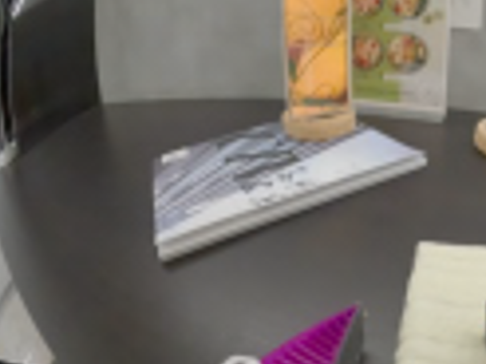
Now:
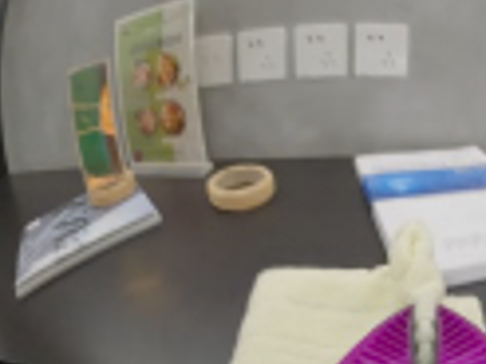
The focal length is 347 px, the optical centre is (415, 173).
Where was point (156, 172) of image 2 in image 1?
[370, 110]
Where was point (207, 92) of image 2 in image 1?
[446, 35]
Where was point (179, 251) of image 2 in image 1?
[482, 202]
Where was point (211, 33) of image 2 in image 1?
out of view
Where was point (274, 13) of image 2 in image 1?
out of view
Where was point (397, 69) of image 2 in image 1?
out of view
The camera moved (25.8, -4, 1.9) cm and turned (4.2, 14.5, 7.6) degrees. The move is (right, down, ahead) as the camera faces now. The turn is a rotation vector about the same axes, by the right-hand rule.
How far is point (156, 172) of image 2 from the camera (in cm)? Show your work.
Same point in image 1: (370, 110)
Lens distortion: too large to triangulate
Depth ≈ 51.2 cm
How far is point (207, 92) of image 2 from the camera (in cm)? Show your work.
Same point in image 1: (446, 35)
Lens distortion: too large to triangulate
Depth ≈ 52.5 cm
